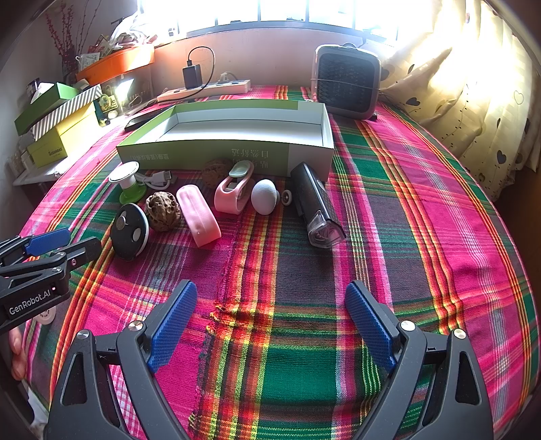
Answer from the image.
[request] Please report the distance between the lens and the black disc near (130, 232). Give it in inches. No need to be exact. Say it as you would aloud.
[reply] five inches
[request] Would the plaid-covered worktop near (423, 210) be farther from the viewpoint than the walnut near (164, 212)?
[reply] yes
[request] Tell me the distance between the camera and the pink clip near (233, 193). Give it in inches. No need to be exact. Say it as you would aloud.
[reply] six inches
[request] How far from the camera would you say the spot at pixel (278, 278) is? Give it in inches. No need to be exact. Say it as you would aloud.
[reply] five inches
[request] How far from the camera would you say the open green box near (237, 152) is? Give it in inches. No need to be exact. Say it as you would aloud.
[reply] seven inches
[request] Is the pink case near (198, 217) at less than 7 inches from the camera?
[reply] yes
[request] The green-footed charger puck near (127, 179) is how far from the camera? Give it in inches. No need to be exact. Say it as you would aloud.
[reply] six inches
